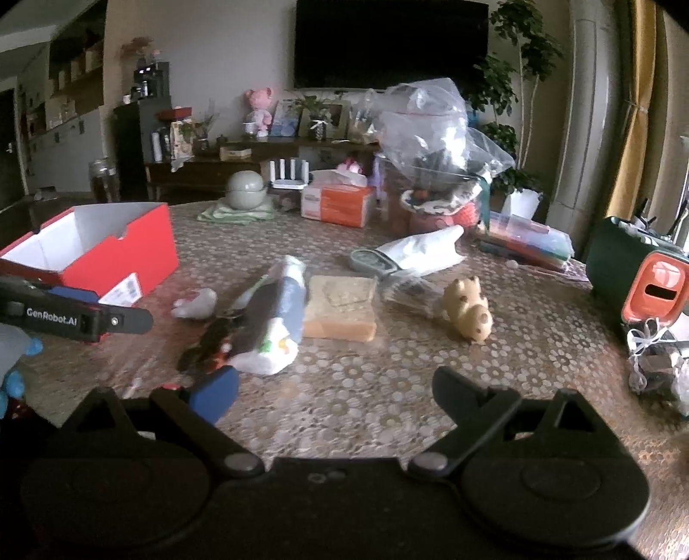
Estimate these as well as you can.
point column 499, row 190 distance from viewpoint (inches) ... 56.9
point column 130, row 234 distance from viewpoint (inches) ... 13.6
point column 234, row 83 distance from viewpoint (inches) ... 75.4
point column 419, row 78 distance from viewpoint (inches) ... 58.2
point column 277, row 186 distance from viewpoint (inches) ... 76.3
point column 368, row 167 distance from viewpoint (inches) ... 67.9
